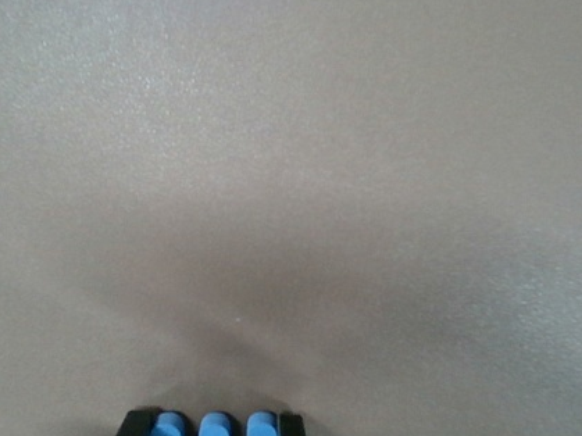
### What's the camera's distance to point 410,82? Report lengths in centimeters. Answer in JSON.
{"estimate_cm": 15.2}

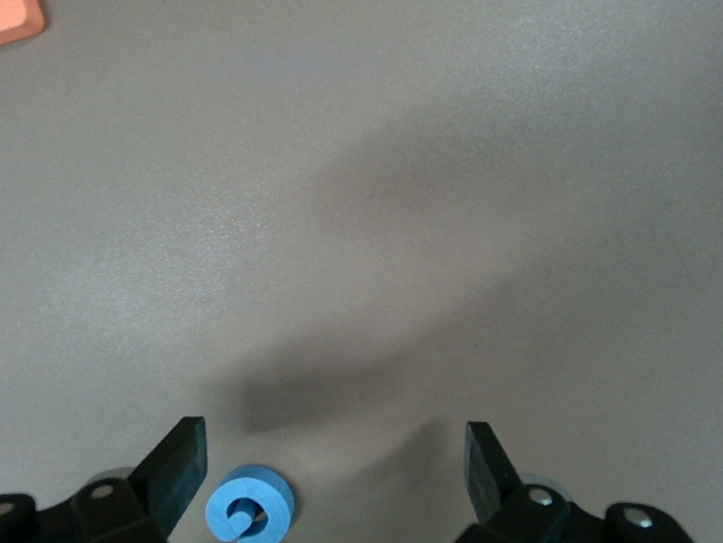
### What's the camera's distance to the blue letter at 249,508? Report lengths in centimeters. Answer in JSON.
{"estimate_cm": 16.7}

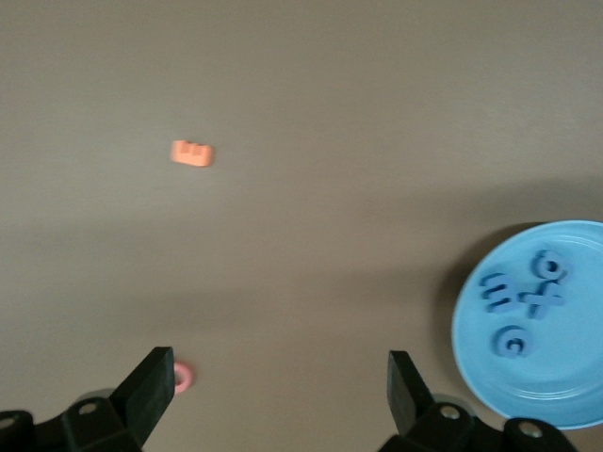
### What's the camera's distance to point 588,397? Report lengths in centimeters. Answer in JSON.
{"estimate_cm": 34.7}

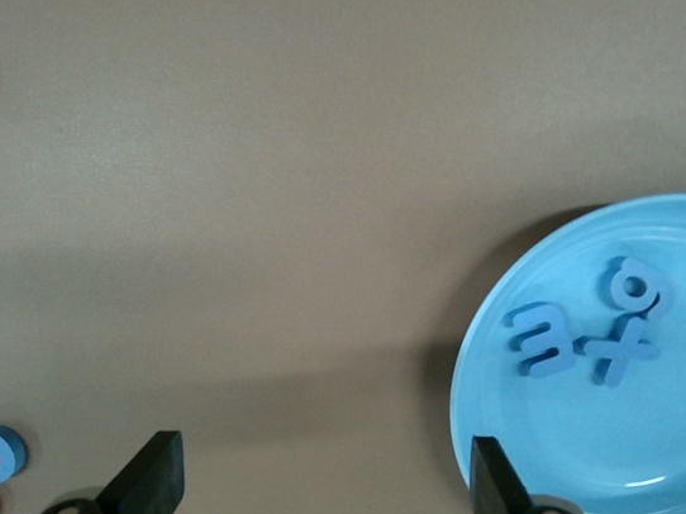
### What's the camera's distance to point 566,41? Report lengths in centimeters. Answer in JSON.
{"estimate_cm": 22.9}

